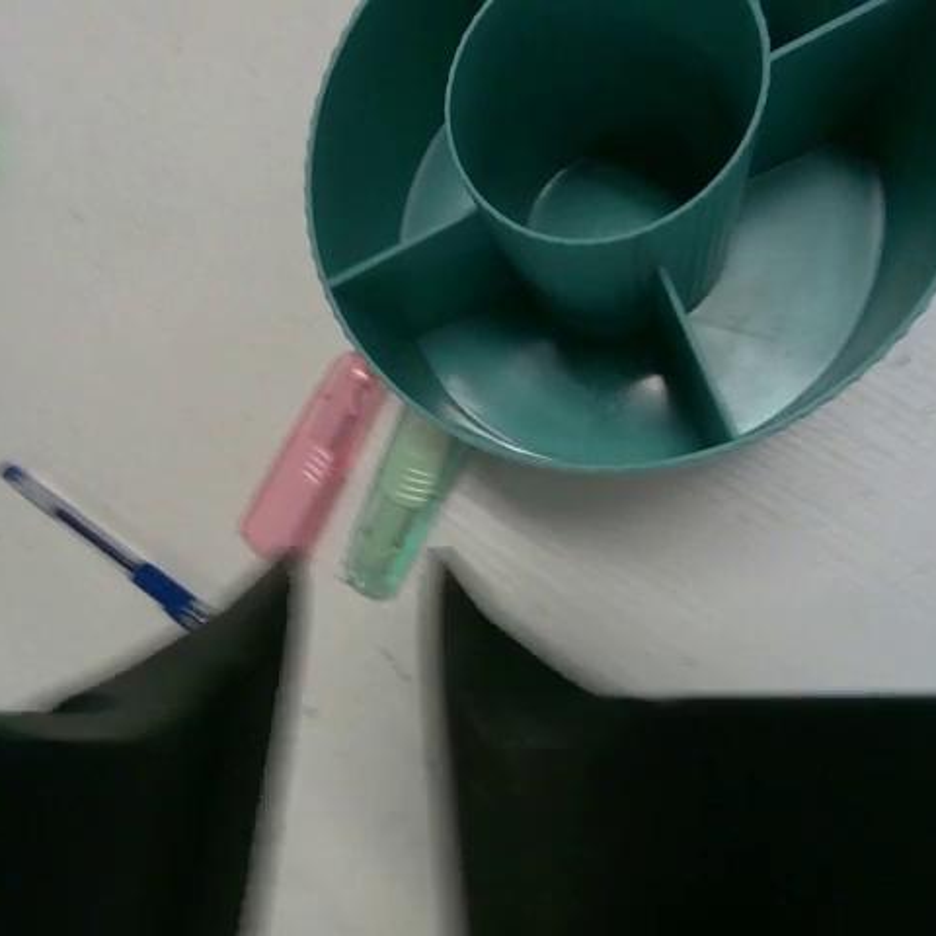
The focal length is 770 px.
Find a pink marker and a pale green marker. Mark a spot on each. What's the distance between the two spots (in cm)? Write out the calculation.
Pink marker: pixel (314, 453), depth ≈ 28.7 cm
Pale green marker: pixel (400, 504), depth ≈ 27.4 cm
Gap across the image ≈ 3.7 cm
Depth gap = 28.7 - 27.4 = 1.3 cm
Straight-line distance = √(gap across the image² + depth gap²) = √(3.7² + 1.3²) = 3.9 cm
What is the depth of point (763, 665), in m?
0.243
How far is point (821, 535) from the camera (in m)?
0.238
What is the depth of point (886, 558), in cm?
23.2
